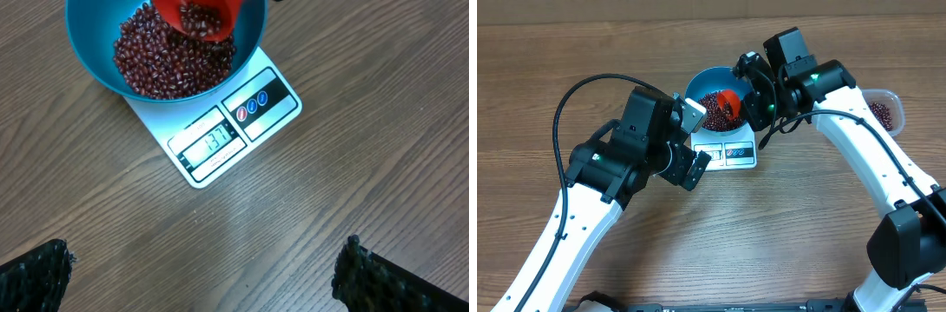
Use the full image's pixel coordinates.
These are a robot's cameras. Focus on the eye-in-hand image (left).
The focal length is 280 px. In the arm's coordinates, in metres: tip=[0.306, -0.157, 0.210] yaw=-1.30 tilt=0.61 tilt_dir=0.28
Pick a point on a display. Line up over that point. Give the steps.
Display: at (208, 138)
Where the gripper would land: (207, 217)
Offset right in the image ≈ 0.001 m
Offset up in the image ≈ 0.085 m
Image right, in the arm's axes = (cos(yaw), sin(yaw)) = (cos(-1.30), sin(-1.30)) = (0.267, -0.964)
Image up, in the arm's axes = (-sin(yaw), cos(yaw)) = (0.964, 0.267)
Move = offset right × image right + offset up × image up = 0.001 × (0.267, -0.964) + 0.085 × (0.964, 0.267) = (0.082, 0.022) m
Target = tip + move = (0.306, -0.157) + (0.082, 0.022) = (0.388, -0.135) m
Length of the move = √(0.082² + 0.022²) = 0.085 m
Lined up already (within 0.02 m)? 0.085 ≥ 0.02, so no
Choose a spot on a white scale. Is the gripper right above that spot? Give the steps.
White scale: at (273, 113)
Where the gripper would land: (207, 217)
Offset right in the image ≈ 0.071 m
Offset up in the image ≈ 0.113 m
Image right, in the arm's axes = (cos(yaw), sin(yaw)) = (cos(-1.30), sin(-1.30)) = (0.267, -0.964)
Image up, in the arm's axes = (-sin(yaw), cos(yaw)) = (0.964, 0.267)
Move = offset right × image right + offset up × image up = 0.071 × (0.267, -0.964) + 0.113 × (0.964, 0.267) = (0.128, -0.038) m
Target = tip + move = (0.306, -0.157) + (0.128, -0.038) = (0.434, -0.195) m
Length of the move = √(0.128² + (-0.038)²) = 0.134 m
Lined up (within 0.02 m)? 0.134 ≥ 0.02, so no
